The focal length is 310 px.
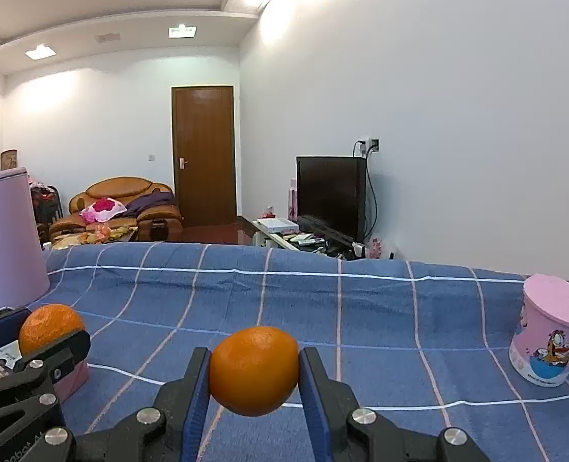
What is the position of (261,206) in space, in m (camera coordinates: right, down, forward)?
(-0.259, -0.281, 3.619)

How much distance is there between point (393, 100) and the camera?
1.419 metres

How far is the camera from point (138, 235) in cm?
289.2

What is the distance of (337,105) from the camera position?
75.06 inches

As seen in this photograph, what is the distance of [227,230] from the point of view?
13.549 ft

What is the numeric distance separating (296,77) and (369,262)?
2448 millimetres

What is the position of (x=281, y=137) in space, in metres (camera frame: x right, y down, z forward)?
(-0.014, -0.894, 2.885)

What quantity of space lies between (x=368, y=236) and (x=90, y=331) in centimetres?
155.8

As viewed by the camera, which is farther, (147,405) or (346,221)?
(346,221)

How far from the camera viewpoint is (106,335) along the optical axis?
294 mm

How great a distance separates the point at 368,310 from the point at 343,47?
1924mm

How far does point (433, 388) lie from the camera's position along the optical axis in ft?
0.733

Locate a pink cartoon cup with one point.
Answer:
[553, 332]

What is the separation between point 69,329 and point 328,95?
215.5cm

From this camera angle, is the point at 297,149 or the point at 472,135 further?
the point at 297,149

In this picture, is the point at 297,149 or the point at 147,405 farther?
the point at 297,149

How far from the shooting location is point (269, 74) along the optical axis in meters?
3.002

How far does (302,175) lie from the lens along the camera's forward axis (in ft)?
6.970
